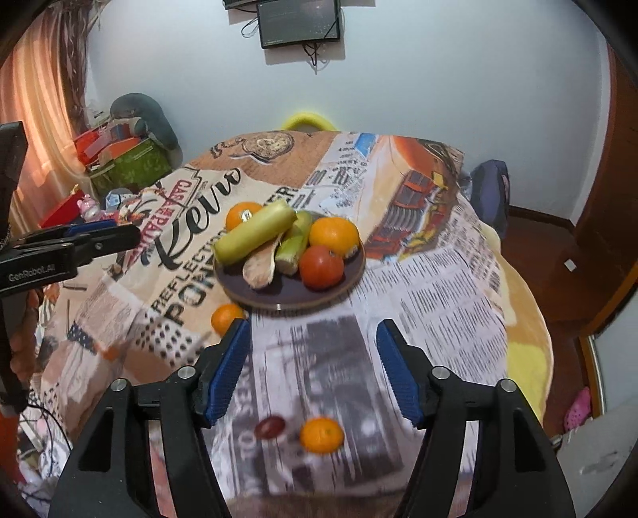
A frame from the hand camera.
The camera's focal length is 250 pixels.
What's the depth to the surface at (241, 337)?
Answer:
That's 9.7 centimetres.
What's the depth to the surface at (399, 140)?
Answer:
That's 51.5 centimetres.
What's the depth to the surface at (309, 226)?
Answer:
That's 32.7 centimetres.
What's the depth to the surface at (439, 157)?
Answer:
That's 47.1 centimetres.
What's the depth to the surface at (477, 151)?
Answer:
That's 108.1 centimetres.
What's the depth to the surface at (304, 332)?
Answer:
That's 24.4 centimetres.
